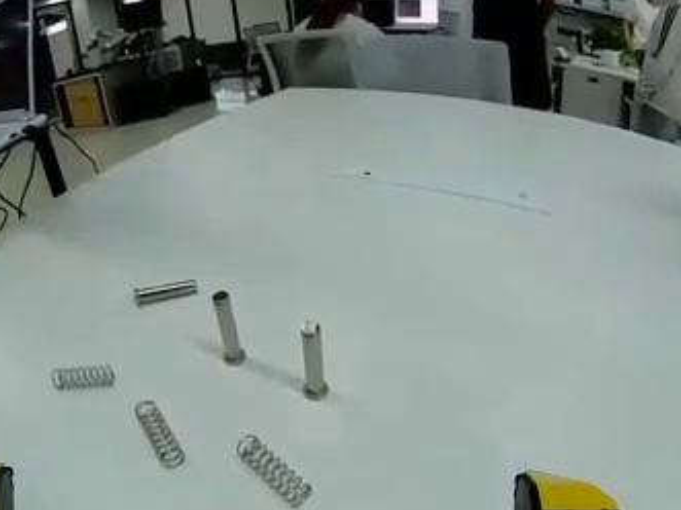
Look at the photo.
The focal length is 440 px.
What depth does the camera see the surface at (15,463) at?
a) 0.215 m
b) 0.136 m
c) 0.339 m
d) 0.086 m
a
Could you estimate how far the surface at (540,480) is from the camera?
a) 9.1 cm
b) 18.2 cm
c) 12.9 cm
a
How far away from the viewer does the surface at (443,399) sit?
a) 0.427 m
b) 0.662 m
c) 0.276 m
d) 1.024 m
c
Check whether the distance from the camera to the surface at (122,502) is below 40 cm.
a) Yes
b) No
a
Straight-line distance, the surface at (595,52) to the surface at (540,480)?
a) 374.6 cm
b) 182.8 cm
a
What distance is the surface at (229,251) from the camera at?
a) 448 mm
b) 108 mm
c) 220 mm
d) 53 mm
a
